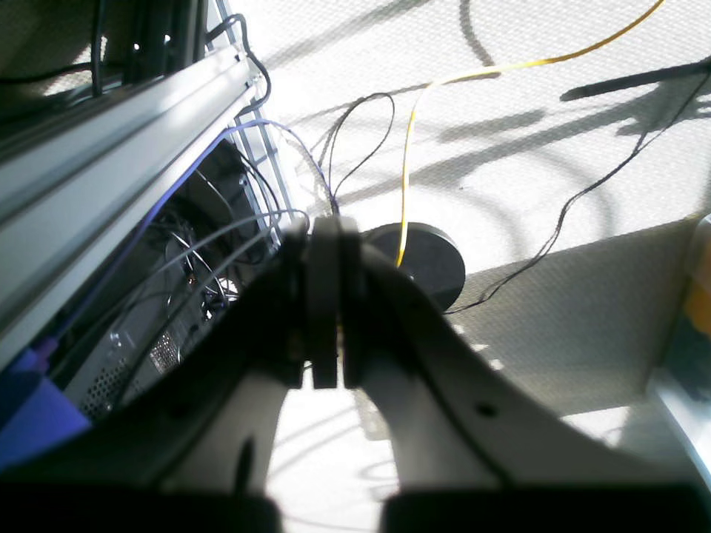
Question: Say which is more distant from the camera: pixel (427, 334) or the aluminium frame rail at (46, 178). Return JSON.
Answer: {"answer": "aluminium frame rail at (46, 178)"}

